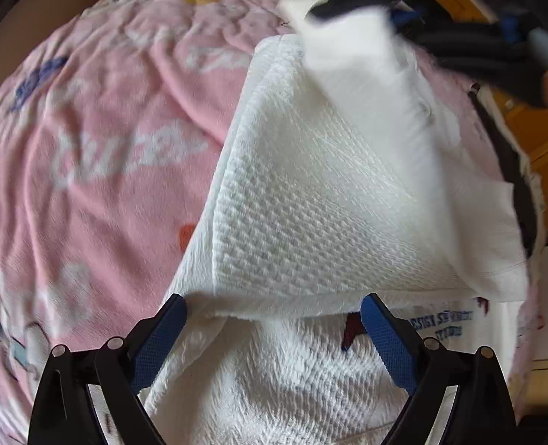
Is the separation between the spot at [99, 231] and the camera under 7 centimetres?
No

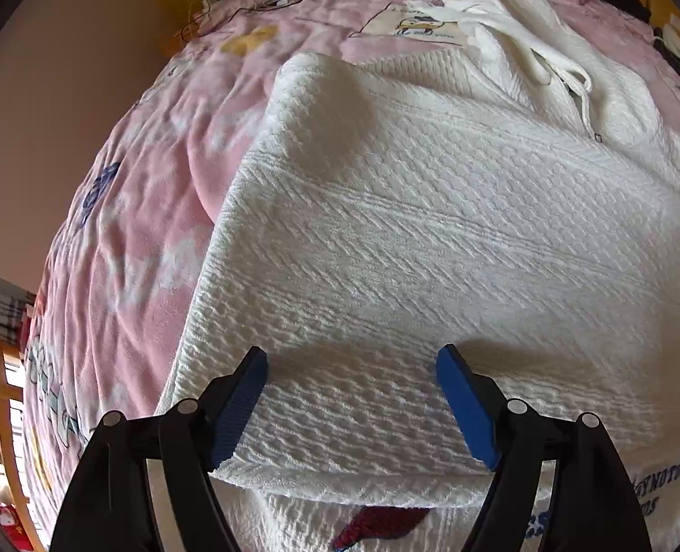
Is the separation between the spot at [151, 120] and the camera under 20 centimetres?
No

